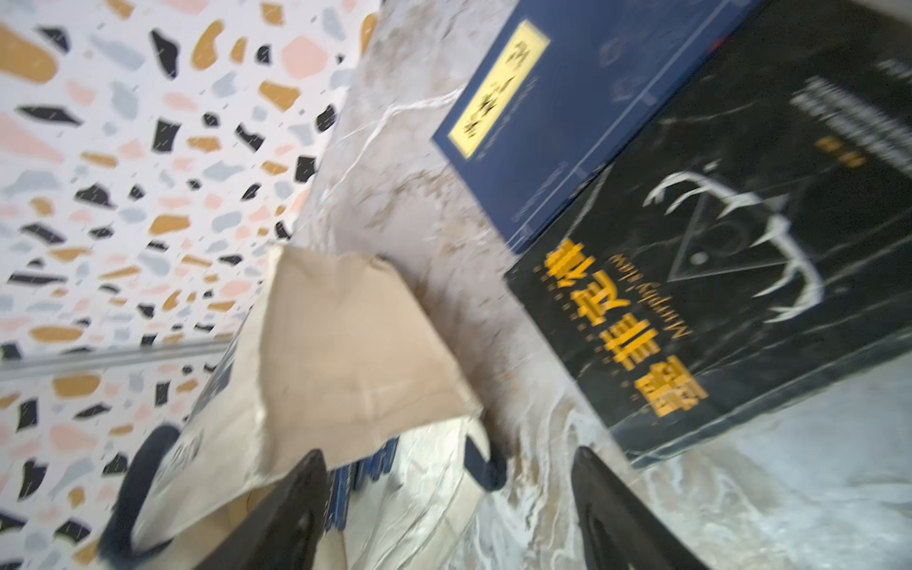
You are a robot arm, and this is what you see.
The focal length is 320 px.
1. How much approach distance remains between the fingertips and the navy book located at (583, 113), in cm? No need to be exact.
17 centimeters
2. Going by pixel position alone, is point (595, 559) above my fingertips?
no
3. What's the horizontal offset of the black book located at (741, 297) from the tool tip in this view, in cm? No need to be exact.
15 centimeters to the right
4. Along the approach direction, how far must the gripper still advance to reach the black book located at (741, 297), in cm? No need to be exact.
8 centimeters
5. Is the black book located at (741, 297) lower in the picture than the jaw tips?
no
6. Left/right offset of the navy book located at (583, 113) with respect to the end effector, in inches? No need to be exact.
3 inches to the right
